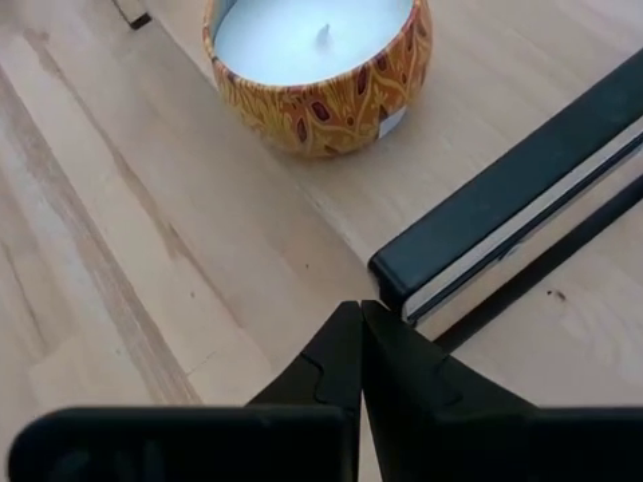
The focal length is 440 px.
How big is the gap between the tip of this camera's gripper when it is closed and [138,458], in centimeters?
7.7

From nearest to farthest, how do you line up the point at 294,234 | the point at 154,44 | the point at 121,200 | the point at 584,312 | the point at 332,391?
the point at 332,391 < the point at 584,312 < the point at 294,234 < the point at 121,200 < the point at 154,44

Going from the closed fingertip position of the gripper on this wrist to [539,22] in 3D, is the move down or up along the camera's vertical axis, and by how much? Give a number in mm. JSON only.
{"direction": "up", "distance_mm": 183}

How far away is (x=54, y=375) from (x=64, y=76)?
282mm

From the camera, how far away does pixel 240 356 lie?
27.2 cm

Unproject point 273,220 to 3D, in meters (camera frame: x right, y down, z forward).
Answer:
(-0.033, -0.014, 0.306)

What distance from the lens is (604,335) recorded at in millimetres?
240

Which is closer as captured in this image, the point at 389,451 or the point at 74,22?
the point at 389,451

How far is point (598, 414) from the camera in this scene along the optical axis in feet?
0.115

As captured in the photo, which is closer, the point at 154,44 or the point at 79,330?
the point at 79,330

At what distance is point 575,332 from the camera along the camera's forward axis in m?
0.243

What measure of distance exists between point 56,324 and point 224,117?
0.200 metres

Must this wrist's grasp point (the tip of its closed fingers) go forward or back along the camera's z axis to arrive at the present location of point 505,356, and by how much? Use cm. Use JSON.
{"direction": "forward", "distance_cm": 13.6}

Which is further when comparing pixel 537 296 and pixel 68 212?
pixel 68 212

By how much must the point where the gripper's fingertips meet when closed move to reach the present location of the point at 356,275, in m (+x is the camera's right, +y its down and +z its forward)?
(0.014, 0.002, 0.170)

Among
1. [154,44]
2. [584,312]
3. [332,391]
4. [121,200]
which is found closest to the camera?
[332,391]

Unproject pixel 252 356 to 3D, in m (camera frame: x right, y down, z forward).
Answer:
(-0.043, 0.073, 0.271)

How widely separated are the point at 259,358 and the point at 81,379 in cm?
12.5

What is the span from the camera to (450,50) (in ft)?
1.088

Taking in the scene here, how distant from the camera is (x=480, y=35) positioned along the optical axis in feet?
1.087

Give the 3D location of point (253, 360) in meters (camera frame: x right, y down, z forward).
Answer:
(-0.042, 0.075, 0.269)

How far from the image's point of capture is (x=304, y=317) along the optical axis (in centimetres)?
27.4

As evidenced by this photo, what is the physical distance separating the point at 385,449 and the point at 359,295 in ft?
0.638

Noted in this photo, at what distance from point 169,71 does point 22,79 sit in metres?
0.162

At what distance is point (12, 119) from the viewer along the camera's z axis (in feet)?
1.311

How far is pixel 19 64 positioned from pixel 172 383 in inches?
14.70

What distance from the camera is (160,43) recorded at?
402mm
